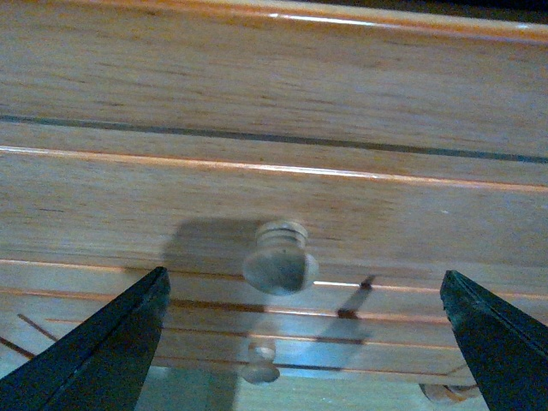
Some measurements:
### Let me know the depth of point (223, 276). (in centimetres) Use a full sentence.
The range from the camera to point (223, 276) is 12.9 cm.

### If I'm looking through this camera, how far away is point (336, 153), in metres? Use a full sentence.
Along the camera's viewing axis, point (336, 153) is 0.081 m out.

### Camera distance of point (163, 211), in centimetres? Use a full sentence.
Along the camera's viewing axis, point (163, 211) is 9.8 cm out.

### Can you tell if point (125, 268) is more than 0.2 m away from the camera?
no

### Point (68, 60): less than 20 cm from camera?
yes

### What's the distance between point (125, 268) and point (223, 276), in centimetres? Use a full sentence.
In the real scene, point (125, 268) and point (223, 276) are separated by 3.6 cm, point to point.

